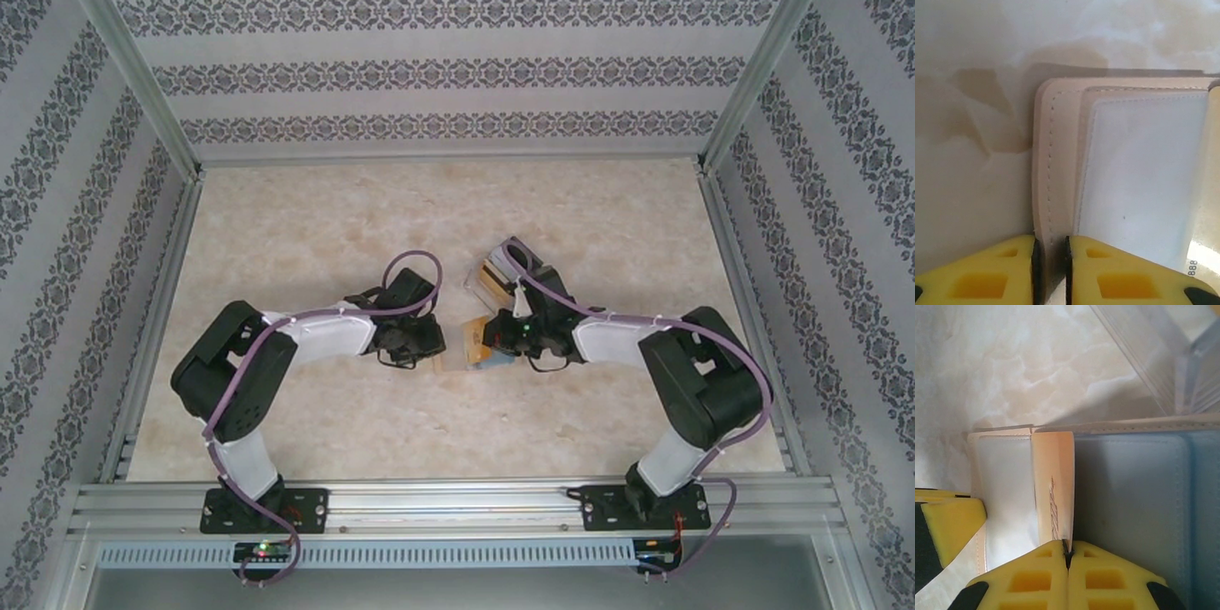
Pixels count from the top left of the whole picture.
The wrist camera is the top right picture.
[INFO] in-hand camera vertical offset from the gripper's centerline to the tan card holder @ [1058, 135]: 1.3 inches up
